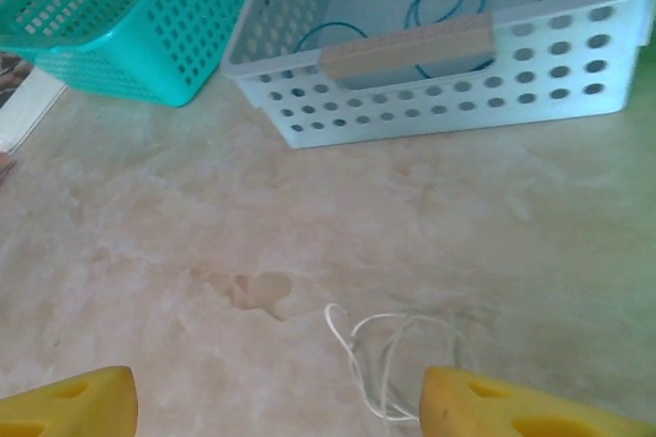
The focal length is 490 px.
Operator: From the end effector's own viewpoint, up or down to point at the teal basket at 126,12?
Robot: Up.
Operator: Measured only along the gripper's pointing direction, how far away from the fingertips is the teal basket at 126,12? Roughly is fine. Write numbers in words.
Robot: Twenty-eight centimetres.
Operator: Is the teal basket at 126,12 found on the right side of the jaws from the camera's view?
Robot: No.
